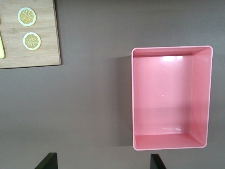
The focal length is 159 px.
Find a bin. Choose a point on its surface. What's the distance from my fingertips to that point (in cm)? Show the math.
Where the fingertips would meet: at (105, 156), depth ≈ 16.4 cm
Bin: at (170, 142), depth ≈ 55.0 cm
Forward = object depth - fingertip depth = 55.0 - 16.4 = 38.6 cm
Right of the fingertips ≈ 20.0 cm
Down from the fingertips ≈ 9.0 cm
Total distance = sqrt(forward^2 + right^2 + down^2) = sqrt(38.6^2 + 20.0^2 + 9.0^2) = 44.4 cm
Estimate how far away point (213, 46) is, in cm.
55.9
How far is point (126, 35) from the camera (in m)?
0.551
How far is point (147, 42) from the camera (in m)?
0.556
